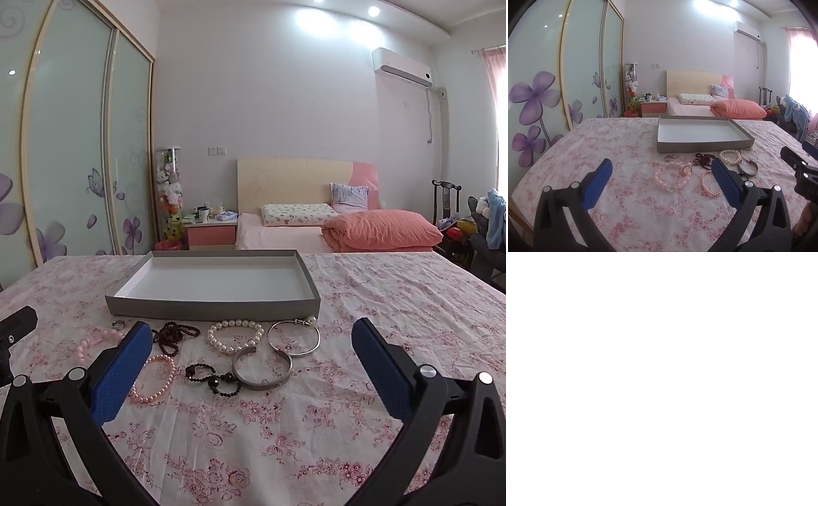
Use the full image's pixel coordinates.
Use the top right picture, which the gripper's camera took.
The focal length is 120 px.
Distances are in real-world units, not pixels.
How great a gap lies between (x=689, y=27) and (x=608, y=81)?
192.1 cm

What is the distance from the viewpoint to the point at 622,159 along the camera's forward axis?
290mm

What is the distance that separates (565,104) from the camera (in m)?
0.685

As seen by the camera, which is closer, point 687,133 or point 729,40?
point 687,133

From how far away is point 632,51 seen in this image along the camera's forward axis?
194.5 centimetres

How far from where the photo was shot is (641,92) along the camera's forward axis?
90.42 inches

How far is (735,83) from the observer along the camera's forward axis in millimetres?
2233

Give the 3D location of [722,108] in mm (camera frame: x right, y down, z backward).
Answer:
(721, -218, -1281)

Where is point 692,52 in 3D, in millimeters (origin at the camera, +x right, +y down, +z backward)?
(593, -1475, -1990)

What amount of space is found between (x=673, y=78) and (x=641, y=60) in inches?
29.14

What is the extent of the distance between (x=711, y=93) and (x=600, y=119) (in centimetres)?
225.1

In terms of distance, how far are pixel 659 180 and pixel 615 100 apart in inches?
75.48

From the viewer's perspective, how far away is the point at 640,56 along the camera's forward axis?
78.96 inches

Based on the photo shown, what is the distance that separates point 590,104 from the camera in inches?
45.35

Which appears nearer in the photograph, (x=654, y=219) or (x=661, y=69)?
(x=654, y=219)

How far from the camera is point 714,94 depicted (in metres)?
2.159
